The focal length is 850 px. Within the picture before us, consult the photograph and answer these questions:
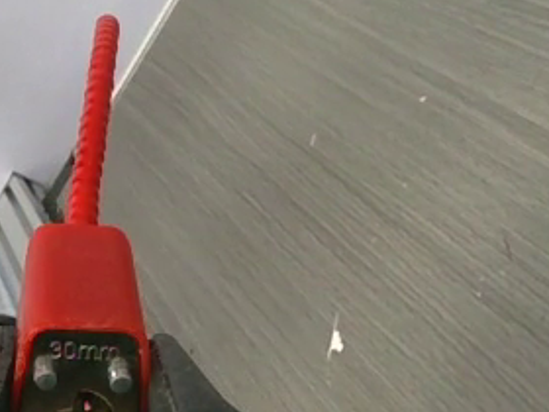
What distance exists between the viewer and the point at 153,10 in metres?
0.69

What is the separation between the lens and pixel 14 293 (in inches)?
26.10

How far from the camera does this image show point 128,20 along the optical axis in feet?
2.35

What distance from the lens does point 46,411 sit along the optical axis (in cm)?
11.4

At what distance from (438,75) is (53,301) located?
0.35m

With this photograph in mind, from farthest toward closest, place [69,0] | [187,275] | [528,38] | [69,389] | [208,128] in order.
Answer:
[69,0]
[208,128]
[187,275]
[528,38]
[69,389]

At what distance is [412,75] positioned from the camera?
0.45 metres

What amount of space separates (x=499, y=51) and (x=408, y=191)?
0.07 metres

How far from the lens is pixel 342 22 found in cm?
50.7

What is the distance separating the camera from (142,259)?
56.7 centimetres

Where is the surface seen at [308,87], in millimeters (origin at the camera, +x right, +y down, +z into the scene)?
(17, -68, 506)

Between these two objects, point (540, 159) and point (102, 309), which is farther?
point (540, 159)

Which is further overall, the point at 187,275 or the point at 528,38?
the point at 187,275

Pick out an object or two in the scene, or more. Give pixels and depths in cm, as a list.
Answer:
- red padlock (77,360): 11.5 cm

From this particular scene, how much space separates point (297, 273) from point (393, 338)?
0.07 m

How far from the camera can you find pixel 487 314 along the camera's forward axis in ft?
1.23

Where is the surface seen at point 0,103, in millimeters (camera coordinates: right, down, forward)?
(-232, -89, 700)

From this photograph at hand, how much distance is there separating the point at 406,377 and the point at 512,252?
7.0 centimetres
